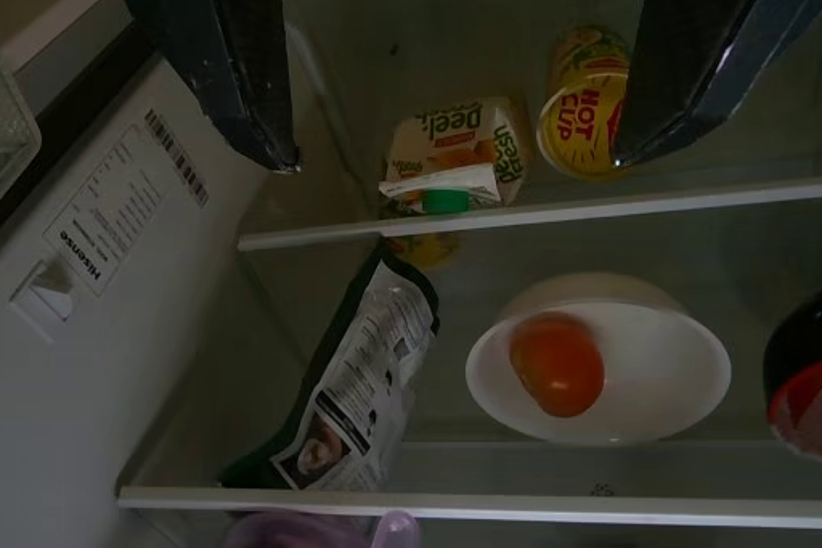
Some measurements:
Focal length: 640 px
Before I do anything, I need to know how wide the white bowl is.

About 163 millimetres.

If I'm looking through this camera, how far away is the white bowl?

About 438 millimetres.

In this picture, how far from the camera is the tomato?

About 419 millimetres.

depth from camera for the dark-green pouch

About 369 millimetres.

